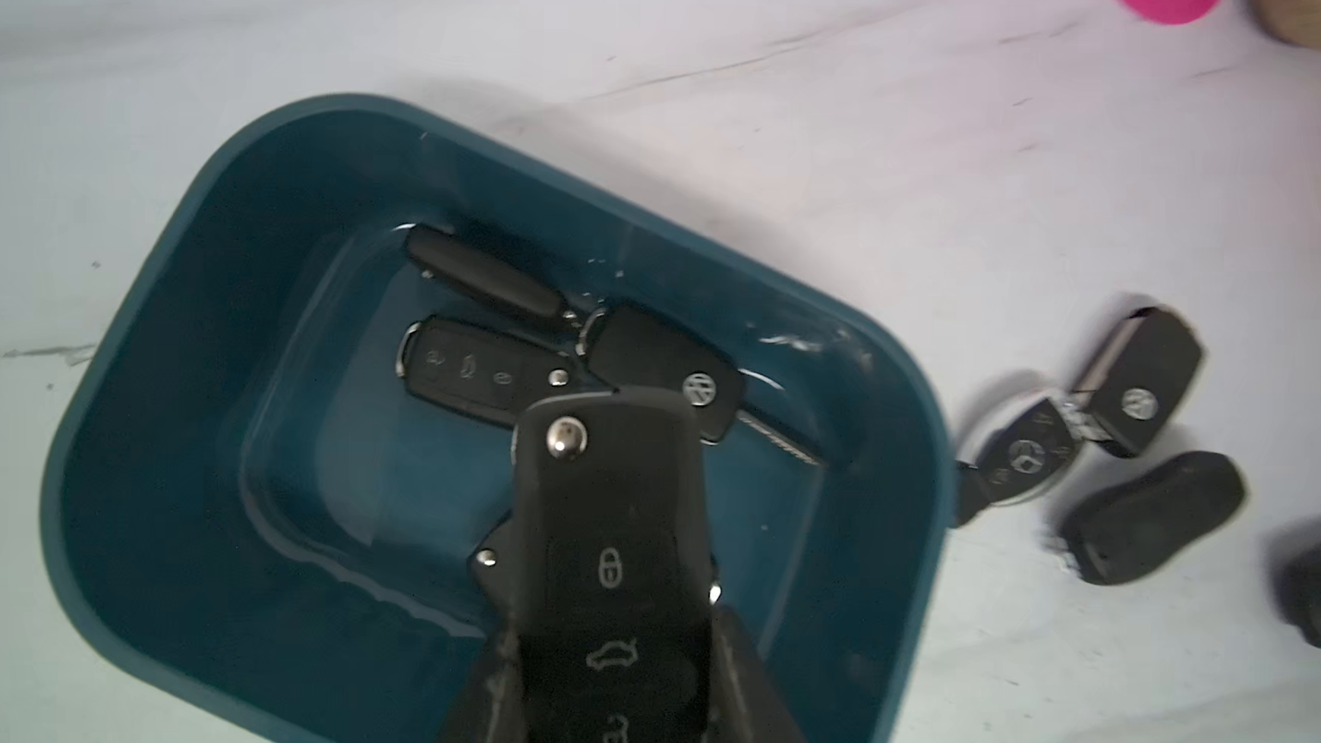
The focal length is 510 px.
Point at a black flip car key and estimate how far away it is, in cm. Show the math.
Location: (468, 368)
Opposite edges: (475, 417), (500, 333)
Apparent size = √((500 - 475)² + (417 - 333)²) = 88 px
Physical size ≈ 3.1 cm
Distance = focal length × physical size / apparent size = 510 × 3.1 / 88 = 18.0 cm
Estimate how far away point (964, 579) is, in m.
0.219
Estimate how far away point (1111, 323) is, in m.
0.241
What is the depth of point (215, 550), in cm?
17.5
